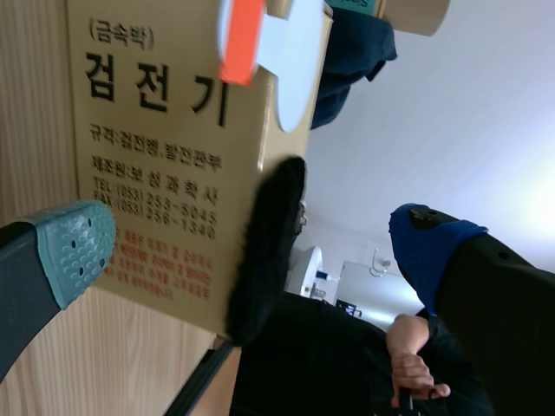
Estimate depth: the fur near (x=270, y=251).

6.5 inches

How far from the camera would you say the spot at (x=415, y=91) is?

47.9 inches

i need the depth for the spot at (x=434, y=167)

61.2 inches

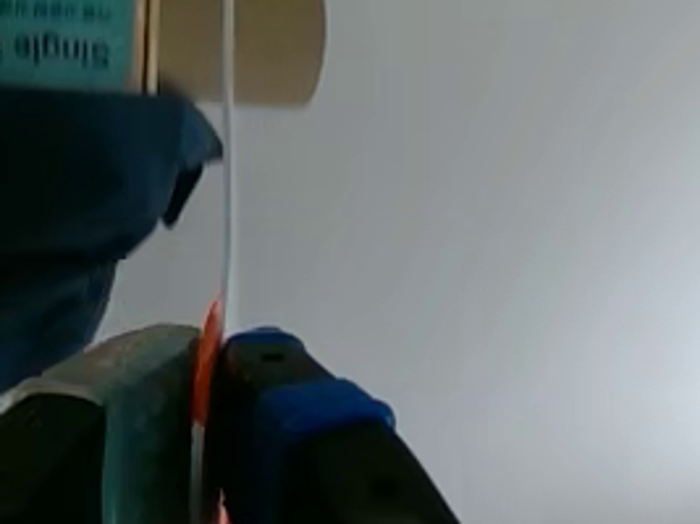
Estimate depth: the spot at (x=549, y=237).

56.7 inches

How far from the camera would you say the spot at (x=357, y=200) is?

54.7 inches

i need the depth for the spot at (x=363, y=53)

46.8 inches

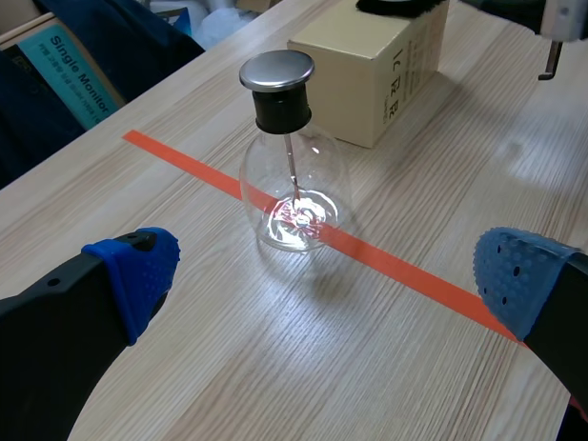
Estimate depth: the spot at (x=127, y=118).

20.5 inches

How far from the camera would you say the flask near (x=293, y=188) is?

11.3 inches

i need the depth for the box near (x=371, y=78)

13.5 inches

